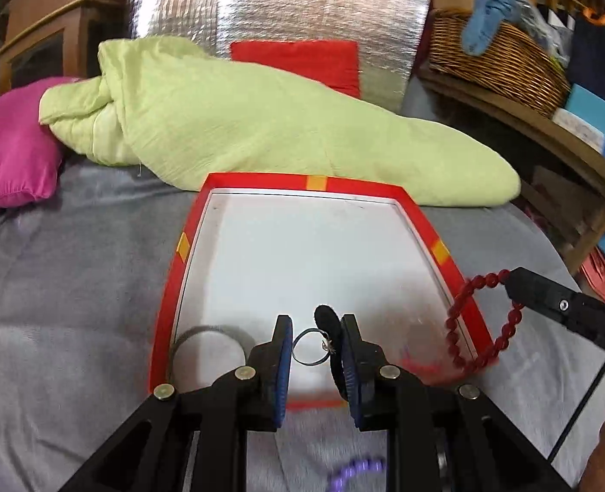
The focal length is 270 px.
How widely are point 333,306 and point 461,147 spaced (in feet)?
1.255

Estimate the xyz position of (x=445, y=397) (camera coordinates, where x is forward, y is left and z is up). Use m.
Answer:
(0.064, -0.045, -0.047)

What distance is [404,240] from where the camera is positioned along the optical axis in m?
0.306

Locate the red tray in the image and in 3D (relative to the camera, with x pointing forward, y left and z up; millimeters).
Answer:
[170, 286], at (196, 108, -32)

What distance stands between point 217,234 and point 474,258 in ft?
1.088

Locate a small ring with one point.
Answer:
(310, 348)

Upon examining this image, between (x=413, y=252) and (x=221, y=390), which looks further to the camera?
(x=413, y=252)

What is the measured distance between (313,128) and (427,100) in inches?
34.74

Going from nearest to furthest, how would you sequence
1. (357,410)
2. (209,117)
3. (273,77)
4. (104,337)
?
(357,410)
(104,337)
(209,117)
(273,77)

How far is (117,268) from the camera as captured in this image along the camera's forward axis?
227 millimetres

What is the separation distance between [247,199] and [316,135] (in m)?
0.123

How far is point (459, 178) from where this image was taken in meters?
0.373

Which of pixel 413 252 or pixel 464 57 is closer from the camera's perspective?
pixel 413 252

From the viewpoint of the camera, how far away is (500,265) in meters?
0.310

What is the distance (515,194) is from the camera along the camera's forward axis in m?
0.415

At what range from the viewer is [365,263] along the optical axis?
0.268 m

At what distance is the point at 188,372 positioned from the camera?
0.166 meters

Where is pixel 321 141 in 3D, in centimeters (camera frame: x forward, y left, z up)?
(33.1, -2.4, 13.8)

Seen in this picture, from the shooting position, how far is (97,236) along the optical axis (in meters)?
0.259
